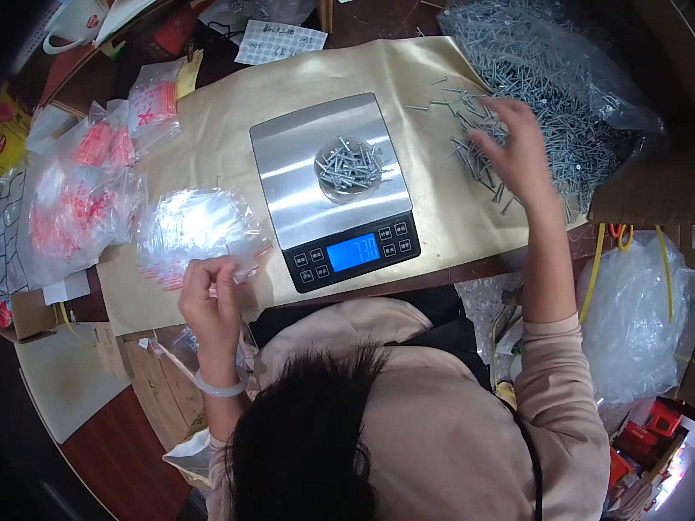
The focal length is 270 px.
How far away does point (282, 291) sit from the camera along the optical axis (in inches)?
13.32

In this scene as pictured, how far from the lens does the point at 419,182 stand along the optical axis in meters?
0.330

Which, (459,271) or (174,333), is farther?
(174,333)

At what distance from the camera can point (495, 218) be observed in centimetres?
33.7

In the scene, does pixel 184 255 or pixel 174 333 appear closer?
pixel 184 255

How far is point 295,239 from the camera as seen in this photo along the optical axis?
297mm

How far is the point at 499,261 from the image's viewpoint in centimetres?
36.5

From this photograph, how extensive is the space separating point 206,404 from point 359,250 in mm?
288

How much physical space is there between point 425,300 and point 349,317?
124 mm

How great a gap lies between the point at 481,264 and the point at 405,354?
0.172m

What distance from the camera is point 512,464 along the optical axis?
5.41 inches

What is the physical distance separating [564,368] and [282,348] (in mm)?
375

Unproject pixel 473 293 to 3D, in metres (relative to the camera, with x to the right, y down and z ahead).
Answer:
(0.442, 0.116, 0.864)

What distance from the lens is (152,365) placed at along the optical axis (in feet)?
2.612

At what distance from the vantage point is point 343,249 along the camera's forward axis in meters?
0.322

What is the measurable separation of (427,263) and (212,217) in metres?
0.293

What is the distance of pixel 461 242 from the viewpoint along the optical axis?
339 mm

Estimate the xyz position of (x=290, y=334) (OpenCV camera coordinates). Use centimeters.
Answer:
(-8.5, 10.9, 37.9)

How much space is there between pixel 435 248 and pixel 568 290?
18.5cm

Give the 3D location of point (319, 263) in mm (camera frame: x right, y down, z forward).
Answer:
(-33, 4, 322)
